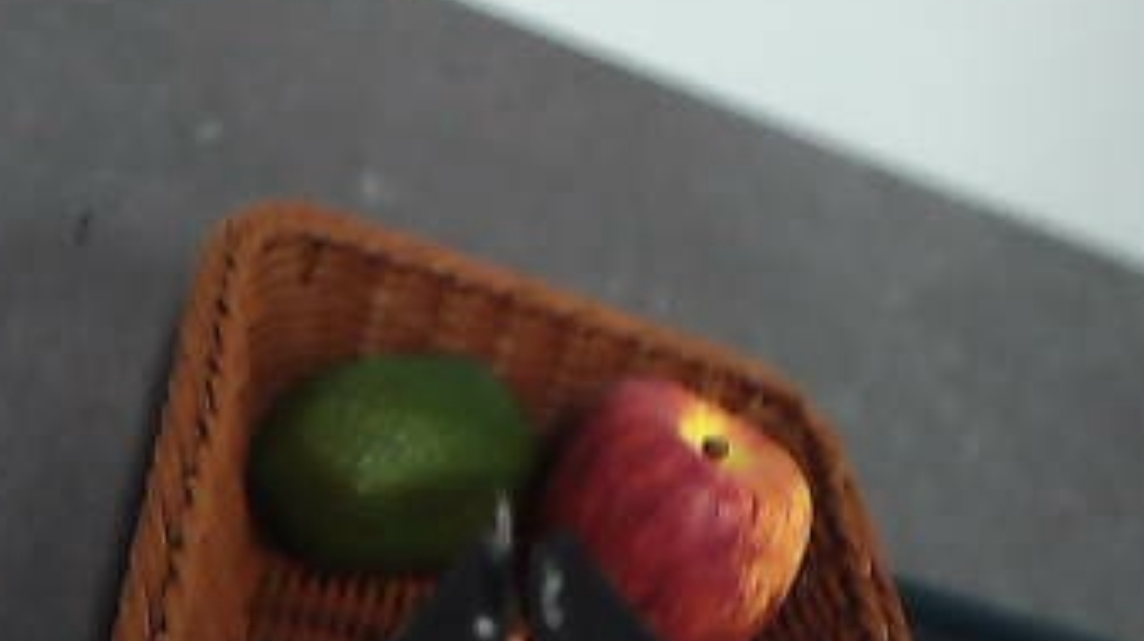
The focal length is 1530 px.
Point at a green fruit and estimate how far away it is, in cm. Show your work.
Pixel: (393, 457)
Endpoints: (251, 463), (531, 463)
Apparent span = 531 - 251 = 280 px
Real span ≈ 7.2 cm
Distance = focal length * real span / apparent span = 1530 * 7.2 / 280 = 39.3 cm
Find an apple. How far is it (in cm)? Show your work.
Pixel: (676, 490)
Endpoints: (588, 413), (777, 601)
Apparent span = sqrt((777 - 588)^2 + (601 - 413)^2) = 267 px
Real span ≈ 6.7 cm
Distance = focal length * real span / apparent span = 1530 * 6.7 / 267 = 38.4 cm
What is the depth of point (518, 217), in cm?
60.9
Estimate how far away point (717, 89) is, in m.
0.791
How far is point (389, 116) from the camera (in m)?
0.632
